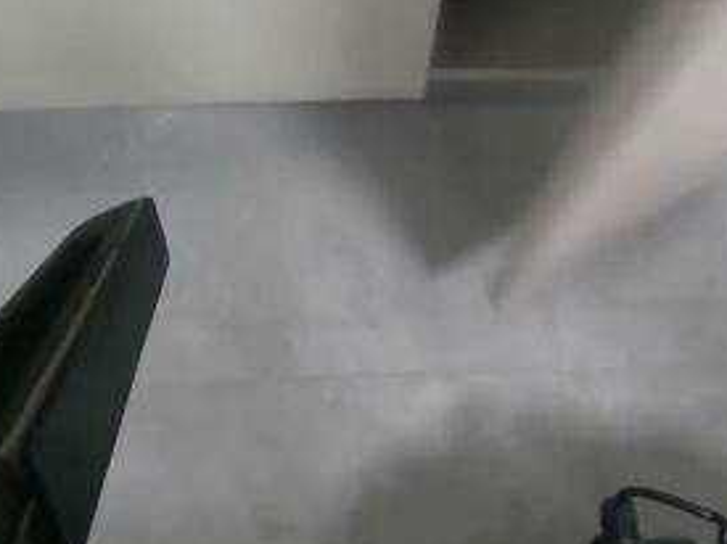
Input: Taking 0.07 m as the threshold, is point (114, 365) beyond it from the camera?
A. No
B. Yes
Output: B.
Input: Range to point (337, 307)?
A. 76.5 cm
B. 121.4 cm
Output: A.
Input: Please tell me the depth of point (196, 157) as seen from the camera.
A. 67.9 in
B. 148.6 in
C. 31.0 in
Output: C.
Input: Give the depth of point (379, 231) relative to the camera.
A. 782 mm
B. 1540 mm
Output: A.
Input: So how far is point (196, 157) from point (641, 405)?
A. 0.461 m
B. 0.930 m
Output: A.
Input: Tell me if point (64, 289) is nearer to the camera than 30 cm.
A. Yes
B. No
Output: A.
